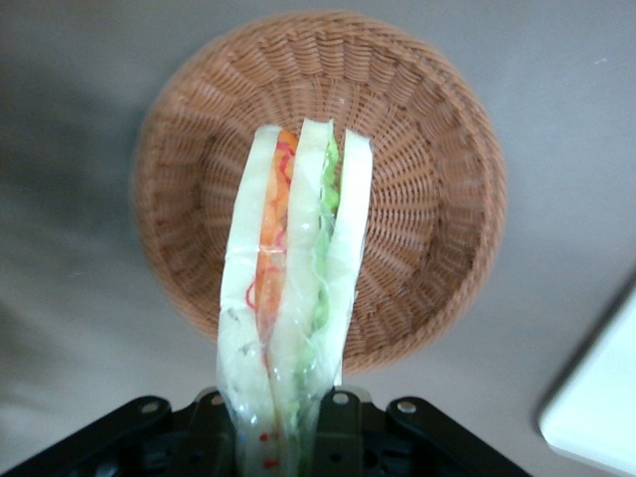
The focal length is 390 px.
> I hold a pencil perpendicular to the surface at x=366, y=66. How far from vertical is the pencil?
58 deg
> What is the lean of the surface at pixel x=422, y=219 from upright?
82 deg
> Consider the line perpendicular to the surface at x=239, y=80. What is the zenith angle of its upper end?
58 deg
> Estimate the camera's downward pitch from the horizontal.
72 deg
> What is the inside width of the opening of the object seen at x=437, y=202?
27 centimetres
